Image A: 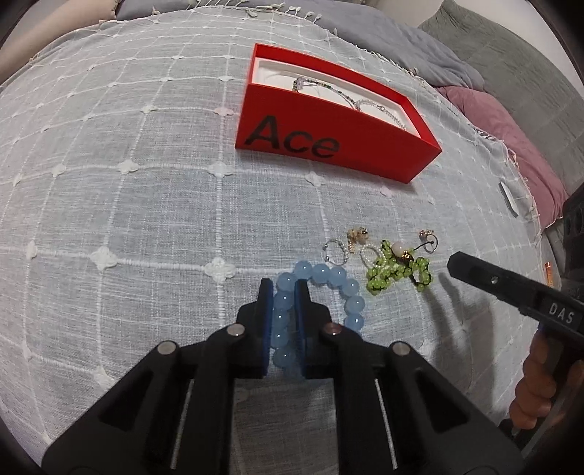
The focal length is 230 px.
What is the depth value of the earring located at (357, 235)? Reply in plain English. It's roughly 6.2 inches from the lens.
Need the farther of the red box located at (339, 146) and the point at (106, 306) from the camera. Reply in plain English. The red box located at (339, 146).
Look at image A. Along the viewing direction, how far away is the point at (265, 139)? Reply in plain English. Close to 6.1 inches.
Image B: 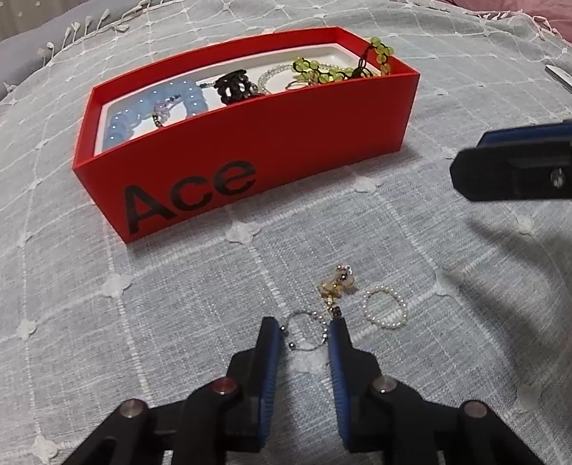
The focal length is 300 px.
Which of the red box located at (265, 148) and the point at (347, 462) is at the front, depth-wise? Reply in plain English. The point at (347, 462) is the nearer one.
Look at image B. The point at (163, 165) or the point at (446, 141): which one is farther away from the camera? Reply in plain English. The farther one is the point at (446, 141).
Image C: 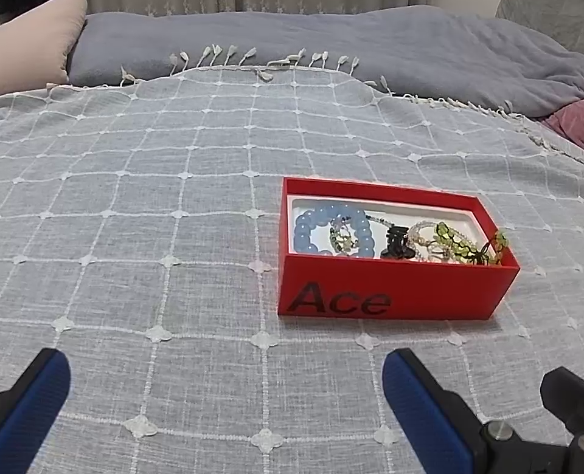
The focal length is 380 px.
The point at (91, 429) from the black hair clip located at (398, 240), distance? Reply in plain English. roughly 9.4 inches
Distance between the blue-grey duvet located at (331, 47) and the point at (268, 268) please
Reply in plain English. They're about 25.2 inches apart.
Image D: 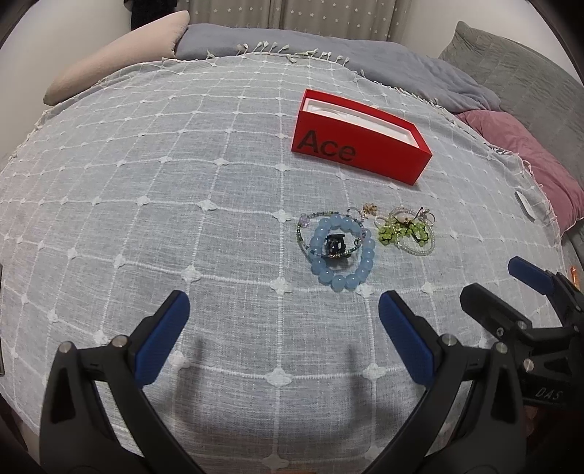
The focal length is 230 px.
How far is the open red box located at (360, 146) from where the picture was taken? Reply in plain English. The camera is 9.7 inches from the open red box located at (360, 146).
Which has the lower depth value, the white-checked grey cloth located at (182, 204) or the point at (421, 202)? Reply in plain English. The closer one is the white-checked grey cloth located at (182, 204).
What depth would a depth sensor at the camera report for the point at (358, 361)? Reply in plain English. 5.5 inches.
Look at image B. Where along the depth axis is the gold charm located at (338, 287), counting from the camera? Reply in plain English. That's 5.1 inches.
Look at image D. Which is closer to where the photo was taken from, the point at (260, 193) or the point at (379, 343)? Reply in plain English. The point at (379, 343).
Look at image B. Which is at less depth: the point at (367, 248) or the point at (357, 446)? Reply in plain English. The point at (357, 446) is closer.
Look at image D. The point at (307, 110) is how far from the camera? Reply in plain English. Its depth is about 10.5 inches.
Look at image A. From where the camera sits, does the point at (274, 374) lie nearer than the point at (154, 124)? yes
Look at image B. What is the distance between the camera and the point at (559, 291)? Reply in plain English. The point at (559, 291) sits about 4.5 inches away.
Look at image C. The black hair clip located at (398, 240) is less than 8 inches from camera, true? no
